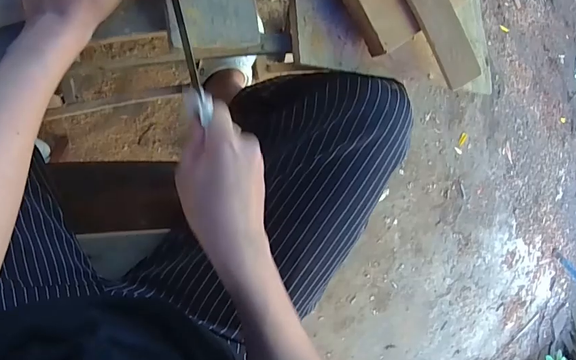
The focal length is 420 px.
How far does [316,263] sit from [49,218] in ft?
0.960

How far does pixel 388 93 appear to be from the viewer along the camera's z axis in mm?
448

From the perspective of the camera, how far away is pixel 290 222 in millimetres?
422

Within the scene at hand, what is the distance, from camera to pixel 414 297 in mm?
1475

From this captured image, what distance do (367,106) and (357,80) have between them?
38mm

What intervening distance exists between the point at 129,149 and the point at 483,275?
1.487 metres

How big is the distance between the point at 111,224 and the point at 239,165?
0.338 m

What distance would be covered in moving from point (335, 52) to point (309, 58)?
1.33 inches

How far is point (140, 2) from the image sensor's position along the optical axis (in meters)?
0.326

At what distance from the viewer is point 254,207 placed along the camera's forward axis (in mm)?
313

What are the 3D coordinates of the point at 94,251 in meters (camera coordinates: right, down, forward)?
(-0.245, 0.090, 0.487)

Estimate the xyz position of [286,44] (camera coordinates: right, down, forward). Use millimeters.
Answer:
(5, -145, 437)

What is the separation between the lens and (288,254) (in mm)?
420

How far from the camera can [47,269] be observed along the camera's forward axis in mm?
375

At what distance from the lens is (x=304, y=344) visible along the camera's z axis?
1.135ft

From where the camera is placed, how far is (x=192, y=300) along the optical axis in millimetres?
430

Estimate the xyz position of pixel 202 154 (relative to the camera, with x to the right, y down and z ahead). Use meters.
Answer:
(-0.063, -0.019, 0.306)

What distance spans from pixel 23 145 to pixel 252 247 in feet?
0.578
